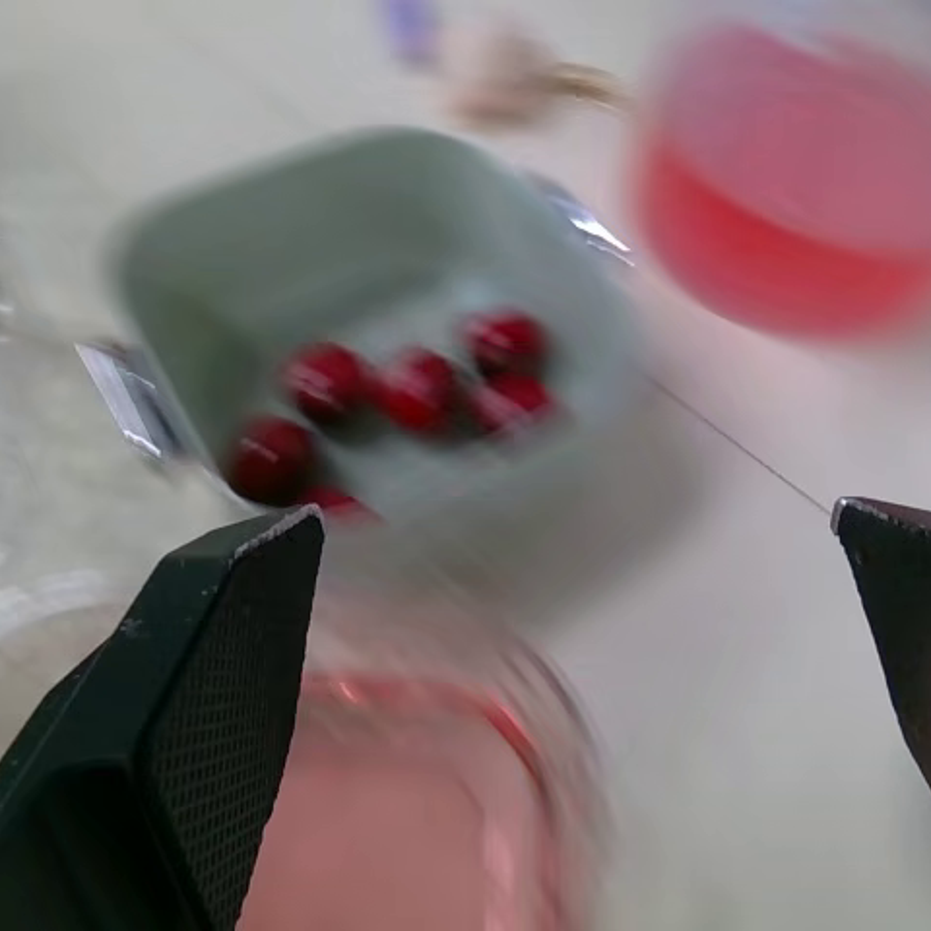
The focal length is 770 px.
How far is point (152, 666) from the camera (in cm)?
6.1
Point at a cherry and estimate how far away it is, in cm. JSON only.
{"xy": [274, 450], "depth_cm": 25.9}
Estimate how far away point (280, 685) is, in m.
0.083
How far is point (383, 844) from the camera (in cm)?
20.1
